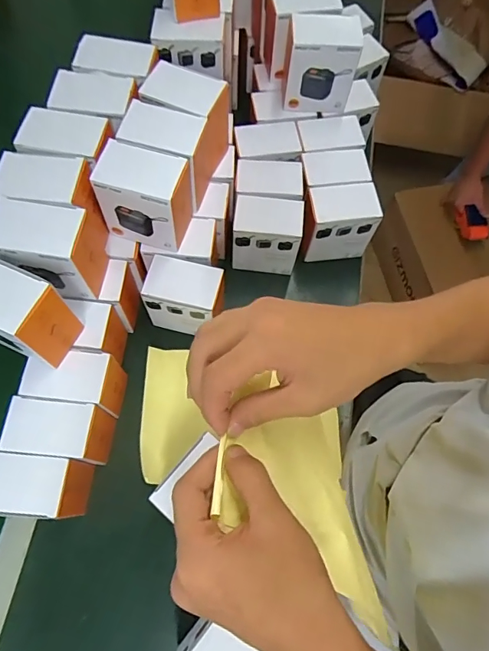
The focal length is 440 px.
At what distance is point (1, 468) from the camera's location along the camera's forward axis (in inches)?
19.22

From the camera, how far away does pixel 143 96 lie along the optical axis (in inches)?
21.42

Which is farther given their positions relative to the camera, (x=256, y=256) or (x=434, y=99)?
(x=434, y=99)

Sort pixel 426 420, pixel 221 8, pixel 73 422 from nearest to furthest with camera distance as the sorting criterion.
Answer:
pixel 426 420
pixel 73 422
pixel 221 8

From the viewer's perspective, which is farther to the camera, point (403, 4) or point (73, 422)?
point (403, 4)

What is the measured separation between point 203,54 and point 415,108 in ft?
3.81

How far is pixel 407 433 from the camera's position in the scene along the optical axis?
46.5 cm

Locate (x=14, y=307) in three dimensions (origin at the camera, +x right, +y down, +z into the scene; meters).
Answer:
(-0.230, -0.018, 0.437)

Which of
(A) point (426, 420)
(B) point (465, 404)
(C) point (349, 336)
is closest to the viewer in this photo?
(C) point (349, 336)

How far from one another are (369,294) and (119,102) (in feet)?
4.25

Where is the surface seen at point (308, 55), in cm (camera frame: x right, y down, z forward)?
(8.8, -37.0, 60.0)

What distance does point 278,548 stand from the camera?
238 mm

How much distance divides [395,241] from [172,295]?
1.06 meters

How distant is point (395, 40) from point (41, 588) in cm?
173.9

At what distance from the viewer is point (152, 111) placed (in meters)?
0.54

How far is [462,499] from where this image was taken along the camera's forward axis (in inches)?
11.69

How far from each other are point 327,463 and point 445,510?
85mm

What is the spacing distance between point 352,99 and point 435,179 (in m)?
1.19

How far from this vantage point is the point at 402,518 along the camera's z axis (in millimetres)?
352

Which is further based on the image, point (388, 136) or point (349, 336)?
point (388, 136)

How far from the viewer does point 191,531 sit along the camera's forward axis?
9.48 inches

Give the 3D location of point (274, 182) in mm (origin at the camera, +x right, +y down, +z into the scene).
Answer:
(43, -210, 642)

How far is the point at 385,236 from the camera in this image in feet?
4.65
